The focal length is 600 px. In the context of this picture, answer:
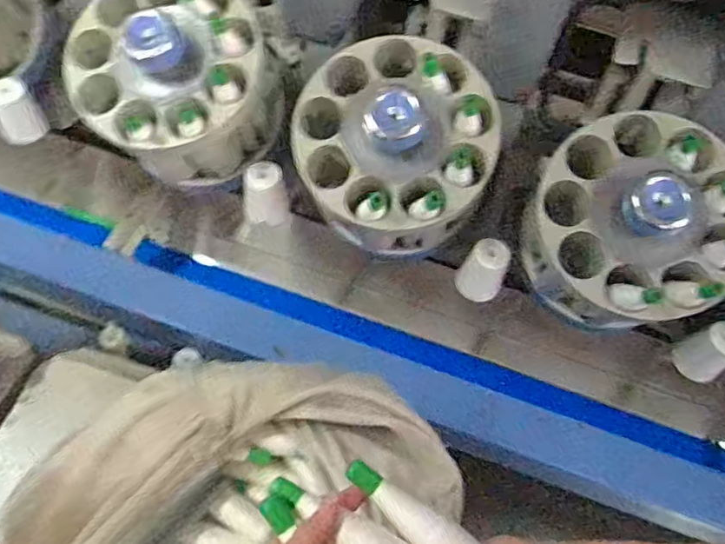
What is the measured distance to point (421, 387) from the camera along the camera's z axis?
1268 millimetres

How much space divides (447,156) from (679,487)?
850 millimetres

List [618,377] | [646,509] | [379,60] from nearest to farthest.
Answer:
[379,60] < [646,509] < [618,377]

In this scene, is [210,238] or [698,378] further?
[210,238]

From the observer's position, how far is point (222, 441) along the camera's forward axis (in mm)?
714

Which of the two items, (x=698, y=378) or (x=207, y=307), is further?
(x=207, y=307)

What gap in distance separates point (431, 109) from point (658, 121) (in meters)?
0.277

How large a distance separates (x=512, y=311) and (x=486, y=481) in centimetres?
37.0

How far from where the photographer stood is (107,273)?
1219mm

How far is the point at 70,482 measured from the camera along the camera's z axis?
2.303ft

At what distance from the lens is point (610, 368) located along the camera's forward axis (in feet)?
4.276

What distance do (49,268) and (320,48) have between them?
0.698m

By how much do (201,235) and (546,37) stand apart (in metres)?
0.862

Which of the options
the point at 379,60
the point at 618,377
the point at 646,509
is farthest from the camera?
the point at 618,377

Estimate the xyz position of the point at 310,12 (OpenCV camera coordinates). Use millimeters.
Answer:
(-81, -404, 947)

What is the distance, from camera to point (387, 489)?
492 millimetres

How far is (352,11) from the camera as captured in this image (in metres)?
0.958

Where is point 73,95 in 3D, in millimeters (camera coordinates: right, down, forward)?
(-367, -225, 784)

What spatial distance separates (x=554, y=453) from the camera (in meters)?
1.206

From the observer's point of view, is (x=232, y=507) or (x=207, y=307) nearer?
(x=232, y=507)

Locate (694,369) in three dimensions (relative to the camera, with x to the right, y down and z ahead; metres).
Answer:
(0.460, 0.135, 0.822)

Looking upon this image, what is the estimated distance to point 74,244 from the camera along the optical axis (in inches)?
49.20

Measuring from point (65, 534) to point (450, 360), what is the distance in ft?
2.729
